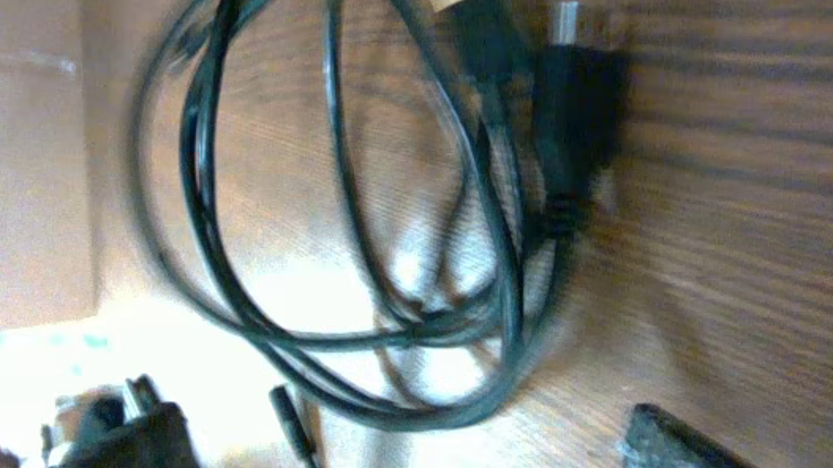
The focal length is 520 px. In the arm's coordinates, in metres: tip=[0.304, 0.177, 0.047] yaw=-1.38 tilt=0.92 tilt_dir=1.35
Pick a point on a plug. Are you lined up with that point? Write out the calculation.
Plug: at (580, 73)
Where the gripper would land if lowered vertically: (588, 374)
Gap right in the image ~ 0.004 m
Gap up in the image ~ 0.073 m
Image right, in the arm's axes = (cos(yaw), sin(yaw)) = (cos(-1.38), sin(-1.38)) = (0.190, -0.982)
Image up, in the arm's axes = (-sin(yaw), cos(yaw)) = (0.982, 0.190)
Move = gap right * image right + gap up * image up = 0.004 * (0.190, -0.982) + 0.073 * (0.982, 0.190) = (0.072, 0.010) m
Target = tip + move = (0.304, 0.177) + (0.072, 0.010) = (0.376, 0.187) m
Length of the move = sqrt(0.072**2 + 0.010**2) = 0.073 m
Lined up (within 0.02 m)? 0.073 >= 0.02, so no
